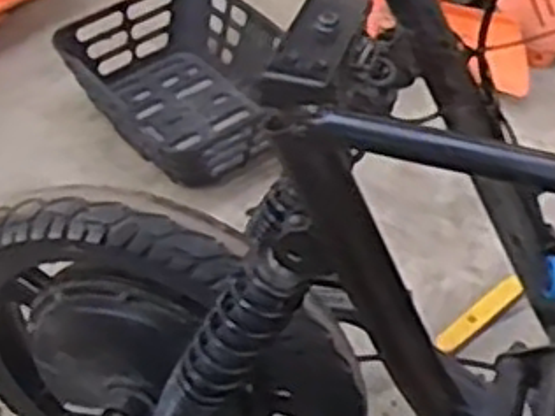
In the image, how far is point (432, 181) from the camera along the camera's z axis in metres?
1.353

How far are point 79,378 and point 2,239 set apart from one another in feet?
0.486

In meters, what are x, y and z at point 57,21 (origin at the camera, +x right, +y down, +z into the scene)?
(-0.342, -0.287, 1.509)

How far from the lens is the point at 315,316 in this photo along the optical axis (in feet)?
2.466

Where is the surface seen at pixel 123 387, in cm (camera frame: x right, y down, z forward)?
(-13.5, 15.7, 84.8)

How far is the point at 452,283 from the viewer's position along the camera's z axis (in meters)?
1.229

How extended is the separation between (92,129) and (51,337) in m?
0.606

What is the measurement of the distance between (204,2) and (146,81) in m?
0.143

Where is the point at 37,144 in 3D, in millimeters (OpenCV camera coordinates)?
(-341, -90, 1379)

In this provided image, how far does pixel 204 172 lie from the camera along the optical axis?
1297mm

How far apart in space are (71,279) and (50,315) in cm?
4.0

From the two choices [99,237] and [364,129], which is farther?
[99,237]

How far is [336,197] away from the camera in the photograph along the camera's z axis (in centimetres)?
53.1

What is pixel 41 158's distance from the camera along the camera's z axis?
4.512ft

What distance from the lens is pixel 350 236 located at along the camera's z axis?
546 mm

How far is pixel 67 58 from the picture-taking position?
4.527 ft

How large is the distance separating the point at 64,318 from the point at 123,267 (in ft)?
0.292

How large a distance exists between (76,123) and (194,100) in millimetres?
178

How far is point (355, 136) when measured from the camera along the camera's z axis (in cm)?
50.7
